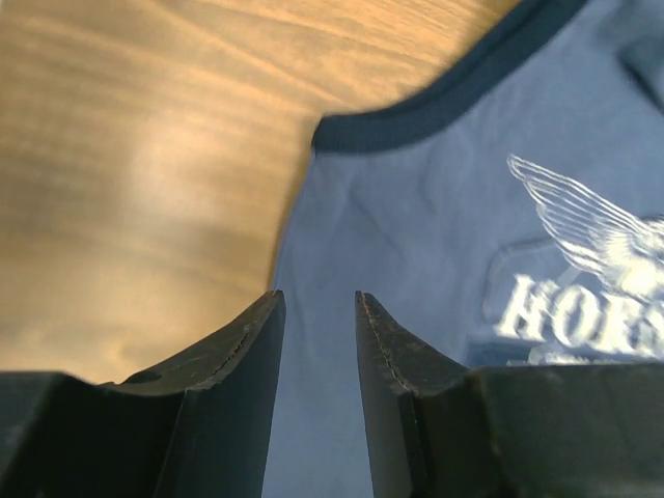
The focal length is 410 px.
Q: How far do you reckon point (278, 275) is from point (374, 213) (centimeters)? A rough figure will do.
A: 6
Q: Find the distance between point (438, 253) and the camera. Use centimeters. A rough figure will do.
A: 23
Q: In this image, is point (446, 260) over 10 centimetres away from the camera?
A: Yes.
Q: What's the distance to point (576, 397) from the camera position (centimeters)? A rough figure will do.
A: 3
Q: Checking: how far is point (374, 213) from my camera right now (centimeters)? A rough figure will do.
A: 22
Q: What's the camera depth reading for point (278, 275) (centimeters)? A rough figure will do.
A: 21
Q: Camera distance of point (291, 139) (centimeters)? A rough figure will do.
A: 20
